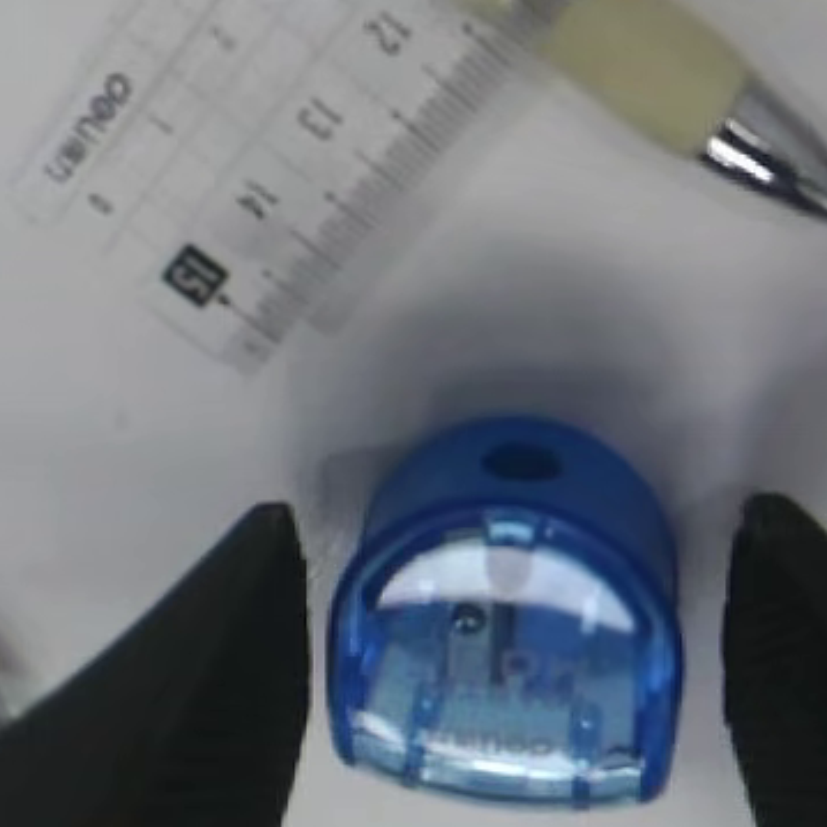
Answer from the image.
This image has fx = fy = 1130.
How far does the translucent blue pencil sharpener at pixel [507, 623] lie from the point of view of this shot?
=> 11 cm
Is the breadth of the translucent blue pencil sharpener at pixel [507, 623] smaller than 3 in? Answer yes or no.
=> yes
